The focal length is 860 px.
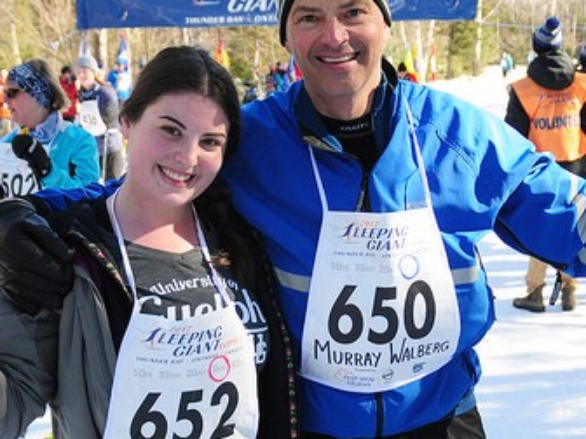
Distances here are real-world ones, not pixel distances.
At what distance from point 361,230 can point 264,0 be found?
11.1 metres

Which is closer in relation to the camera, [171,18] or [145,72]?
[145,72]

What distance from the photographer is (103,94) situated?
424 inches

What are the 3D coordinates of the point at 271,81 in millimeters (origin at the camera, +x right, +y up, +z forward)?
(-595, 3855, 24238)

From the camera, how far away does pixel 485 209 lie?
198 centimetres

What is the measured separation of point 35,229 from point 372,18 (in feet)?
2.95

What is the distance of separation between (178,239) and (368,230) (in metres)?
0.41

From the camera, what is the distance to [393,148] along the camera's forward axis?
1.95 meters

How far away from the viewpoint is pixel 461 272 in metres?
1.95

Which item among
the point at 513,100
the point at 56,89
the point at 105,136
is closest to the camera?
the point at 56,89

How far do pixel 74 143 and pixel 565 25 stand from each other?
69797 millimetres

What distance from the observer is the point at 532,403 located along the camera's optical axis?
15.4 feet

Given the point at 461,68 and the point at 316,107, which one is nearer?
the point at 316,107

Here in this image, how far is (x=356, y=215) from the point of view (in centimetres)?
190

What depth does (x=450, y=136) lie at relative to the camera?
198cm

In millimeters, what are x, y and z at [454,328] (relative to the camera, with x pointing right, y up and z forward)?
(365, -246, 1919)

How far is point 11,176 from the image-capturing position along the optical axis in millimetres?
4376

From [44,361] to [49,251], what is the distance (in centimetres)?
22

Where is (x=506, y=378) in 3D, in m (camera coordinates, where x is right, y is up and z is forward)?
(1.29, -0.96, 5.11)

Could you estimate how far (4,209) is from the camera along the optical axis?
1748mm

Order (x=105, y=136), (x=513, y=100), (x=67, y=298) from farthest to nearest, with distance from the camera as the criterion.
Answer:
(x=105, y=136), (x=513, y=100), (x=67, y=298)

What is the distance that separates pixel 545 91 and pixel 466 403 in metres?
4.98
